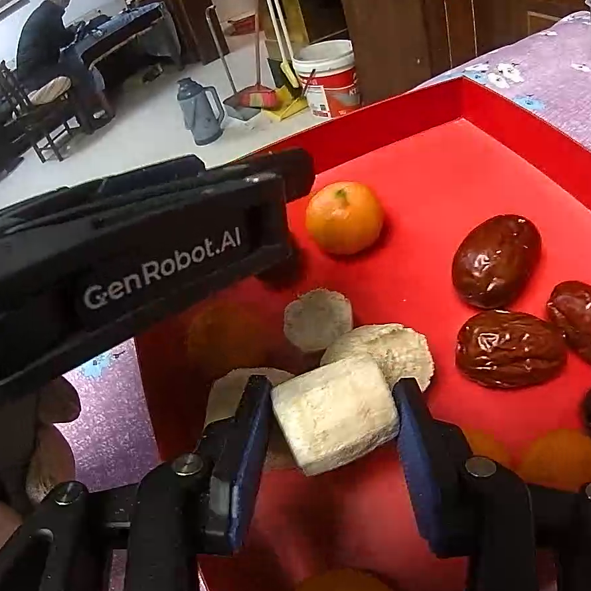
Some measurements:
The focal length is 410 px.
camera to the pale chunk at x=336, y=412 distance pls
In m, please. About 0.103 metres
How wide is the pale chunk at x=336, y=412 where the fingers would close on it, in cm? About 3.0 centimetres
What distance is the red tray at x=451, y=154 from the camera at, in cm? About 23.5 centimetres
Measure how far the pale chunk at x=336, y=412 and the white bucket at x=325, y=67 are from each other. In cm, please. About 182.7 centimetres
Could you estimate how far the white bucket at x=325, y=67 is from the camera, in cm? About 163.9 centimetres
